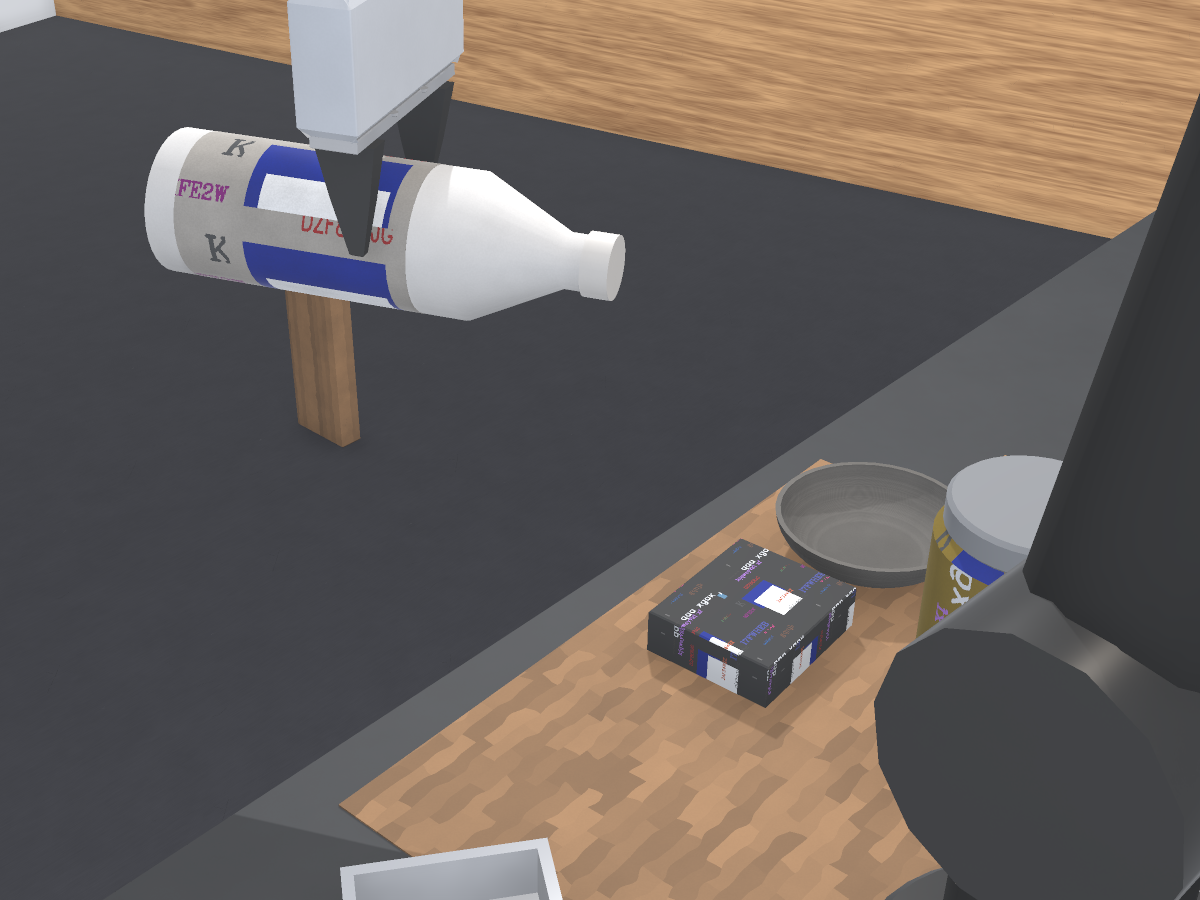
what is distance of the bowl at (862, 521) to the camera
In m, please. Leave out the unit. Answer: 0.91
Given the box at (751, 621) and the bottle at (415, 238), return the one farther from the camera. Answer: box
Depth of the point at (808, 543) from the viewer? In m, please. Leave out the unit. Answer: 0.88
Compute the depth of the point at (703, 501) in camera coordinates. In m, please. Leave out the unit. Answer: 2.35
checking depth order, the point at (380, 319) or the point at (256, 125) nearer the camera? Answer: point at (380, 319)
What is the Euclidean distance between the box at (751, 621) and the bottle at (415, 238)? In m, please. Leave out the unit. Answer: 0.27
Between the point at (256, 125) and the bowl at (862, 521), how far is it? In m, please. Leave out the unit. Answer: 3.15
